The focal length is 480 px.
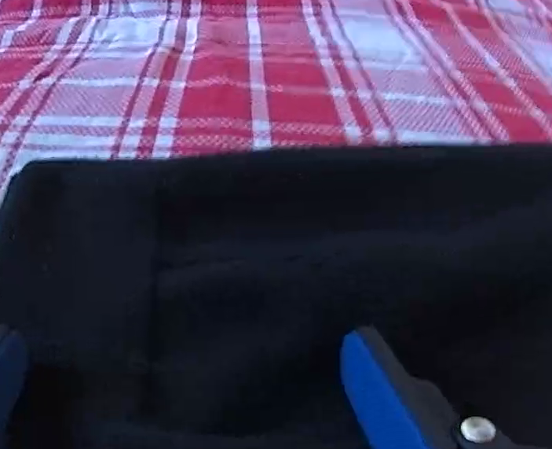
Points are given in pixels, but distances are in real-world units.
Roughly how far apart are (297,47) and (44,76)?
150mm

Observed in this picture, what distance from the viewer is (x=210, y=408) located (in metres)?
0.104

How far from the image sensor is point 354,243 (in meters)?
0.139

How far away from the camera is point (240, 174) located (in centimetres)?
15.3

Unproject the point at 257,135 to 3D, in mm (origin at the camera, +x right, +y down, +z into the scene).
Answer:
(-8, -38, 203)

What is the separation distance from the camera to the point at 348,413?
10.9 centimetres

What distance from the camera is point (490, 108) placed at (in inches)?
9.78

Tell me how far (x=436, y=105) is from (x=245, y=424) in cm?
19.8

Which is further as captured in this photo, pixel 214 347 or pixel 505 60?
pixel 505 60

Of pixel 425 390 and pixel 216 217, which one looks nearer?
pixel 425 390

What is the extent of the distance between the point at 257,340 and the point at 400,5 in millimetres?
331

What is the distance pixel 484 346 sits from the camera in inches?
4.97

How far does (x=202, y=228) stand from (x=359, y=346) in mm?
60

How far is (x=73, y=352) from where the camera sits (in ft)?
0.353

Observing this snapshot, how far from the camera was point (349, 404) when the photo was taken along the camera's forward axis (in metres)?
0.110

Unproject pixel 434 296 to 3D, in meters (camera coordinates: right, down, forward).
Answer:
(0.045, 0.020, 0.129)

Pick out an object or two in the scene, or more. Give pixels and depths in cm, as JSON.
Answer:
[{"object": "bed", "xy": [195, 61], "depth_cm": 25.3}, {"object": "black pants", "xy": [431, 297], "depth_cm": 12.8}]

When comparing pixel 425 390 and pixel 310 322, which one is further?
pixel 310 322
